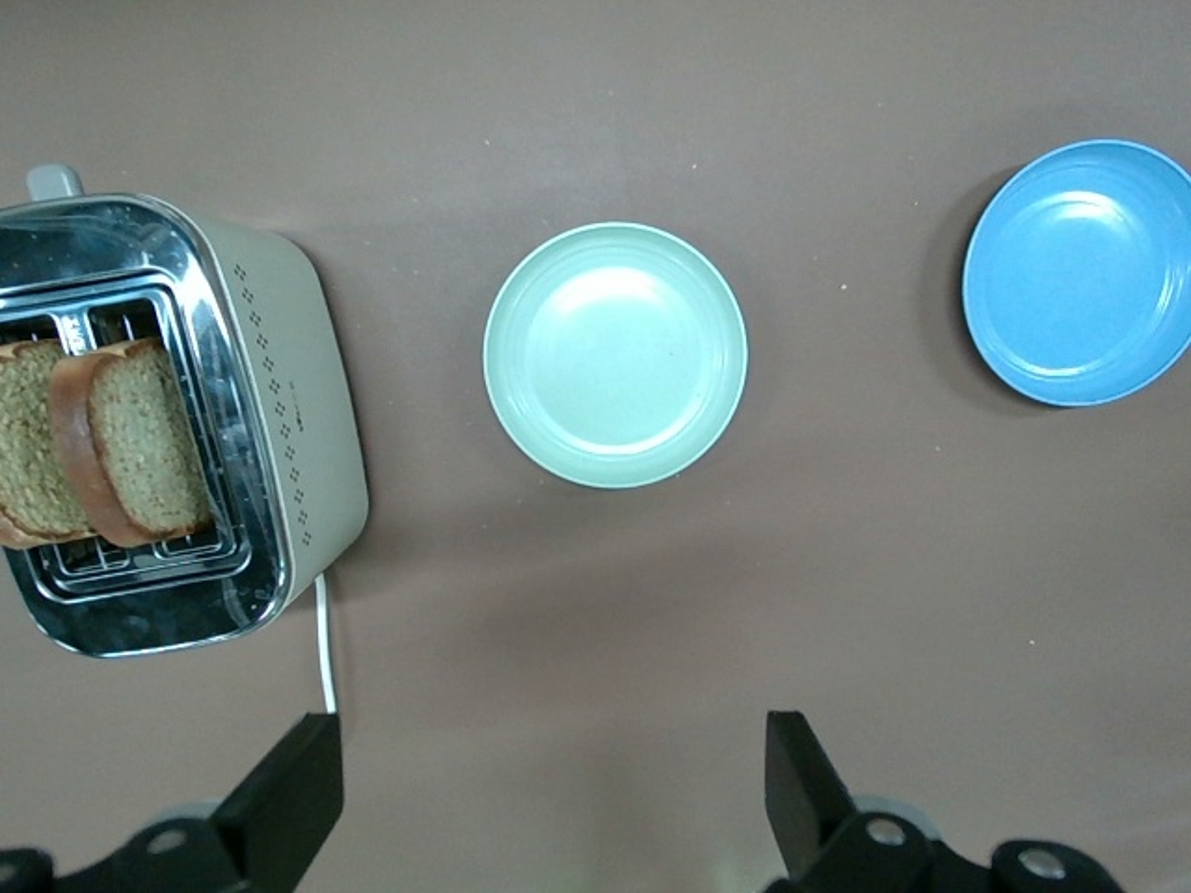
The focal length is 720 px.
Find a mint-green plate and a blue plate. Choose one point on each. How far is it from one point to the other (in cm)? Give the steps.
Mint-green plate: pixel (615, 339), depth ≈ 55.7 cm
Blue plate: pixel (1076, 307), depth ≈ 56.0 cm
Difference in the image plane ≈ 36.3 cm
Depth difference = 56.0 - 55.7 = 0.3 cm
Distance = √(difference in the image plane² + depth difference²) = √(36.3² + 0.3²) = 36.3 cm
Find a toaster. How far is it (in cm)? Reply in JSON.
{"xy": [101, 270], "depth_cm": 36.5}
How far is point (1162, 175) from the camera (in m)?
0.539
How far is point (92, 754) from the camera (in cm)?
60.8
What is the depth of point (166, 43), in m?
0.513
